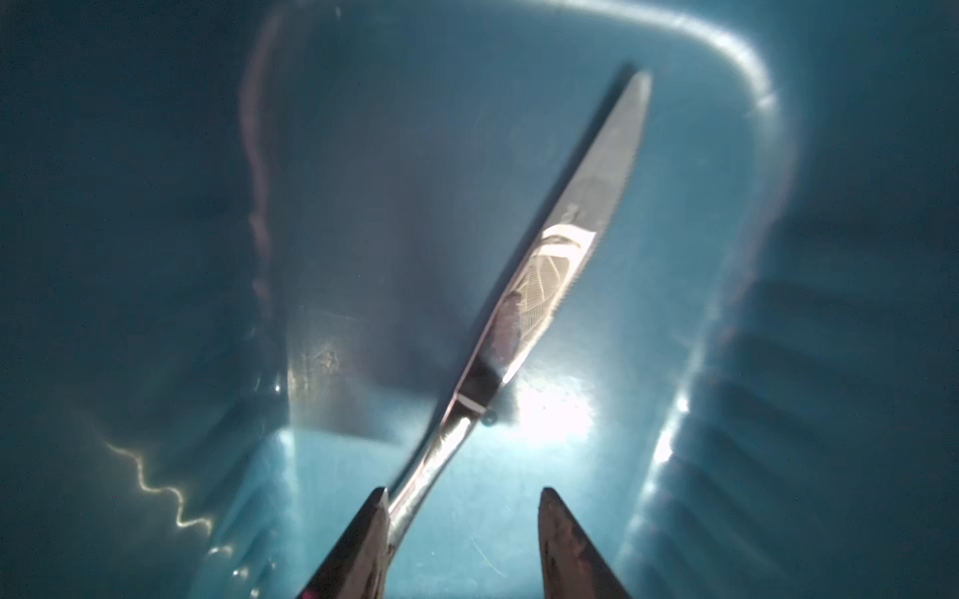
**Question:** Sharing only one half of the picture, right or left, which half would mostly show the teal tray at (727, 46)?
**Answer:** right

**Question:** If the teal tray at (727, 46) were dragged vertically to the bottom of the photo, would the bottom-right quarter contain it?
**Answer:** yes

